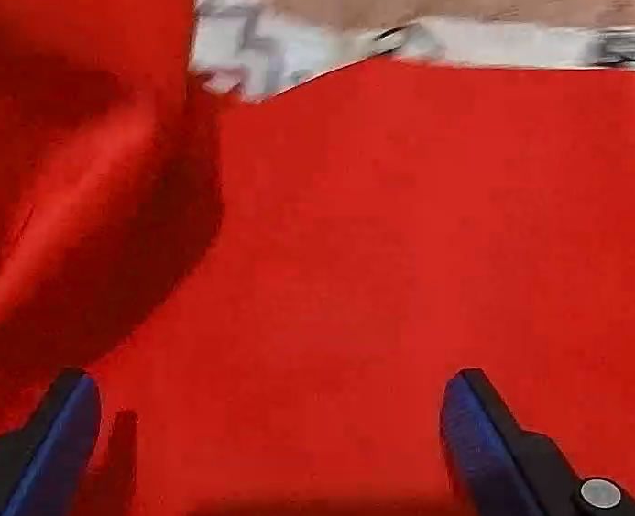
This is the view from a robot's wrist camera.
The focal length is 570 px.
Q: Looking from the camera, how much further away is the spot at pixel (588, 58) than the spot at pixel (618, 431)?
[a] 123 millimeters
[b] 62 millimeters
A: [a] 123 millimeters
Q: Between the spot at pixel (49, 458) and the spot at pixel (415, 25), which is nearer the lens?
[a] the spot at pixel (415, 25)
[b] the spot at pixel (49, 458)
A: [b] the spot at pixel (49, 458)
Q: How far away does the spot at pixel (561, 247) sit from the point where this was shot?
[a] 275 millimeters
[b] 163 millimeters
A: [b] 163 millimeters
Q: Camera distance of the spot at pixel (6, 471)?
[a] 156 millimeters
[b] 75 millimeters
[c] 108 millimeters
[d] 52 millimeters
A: [b] 75 millimeters
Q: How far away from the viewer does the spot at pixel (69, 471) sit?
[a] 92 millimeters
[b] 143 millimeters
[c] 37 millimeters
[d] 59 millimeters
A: [a] 92 millimeters
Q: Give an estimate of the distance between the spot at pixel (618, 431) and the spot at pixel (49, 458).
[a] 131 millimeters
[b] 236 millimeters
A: [a] 131 millimeters
